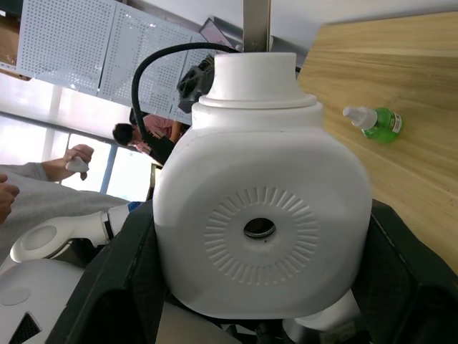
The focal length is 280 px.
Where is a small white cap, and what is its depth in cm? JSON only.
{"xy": [363, 117], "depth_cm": 35.7}
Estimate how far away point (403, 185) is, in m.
0.343
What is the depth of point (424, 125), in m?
0.336
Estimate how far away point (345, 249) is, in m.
0.072
